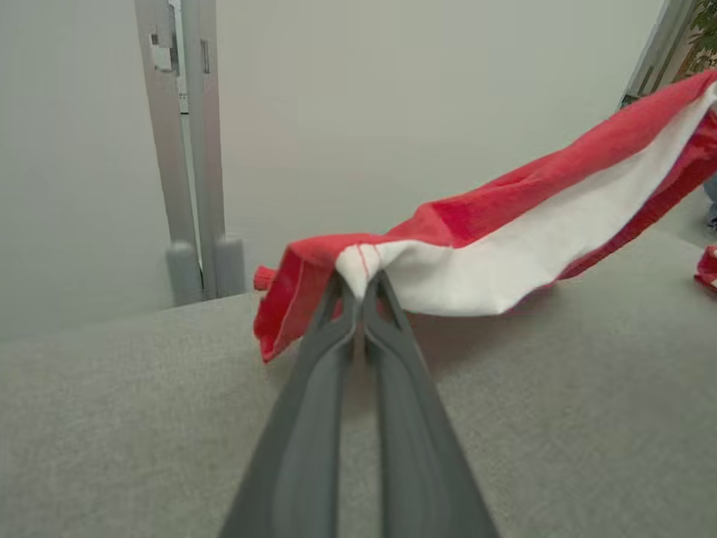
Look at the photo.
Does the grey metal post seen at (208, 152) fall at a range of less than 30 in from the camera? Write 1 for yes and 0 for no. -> 1
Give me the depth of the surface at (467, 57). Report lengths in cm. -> Maybe 55 cm.
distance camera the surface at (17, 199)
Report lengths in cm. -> Maybe 38 cm.
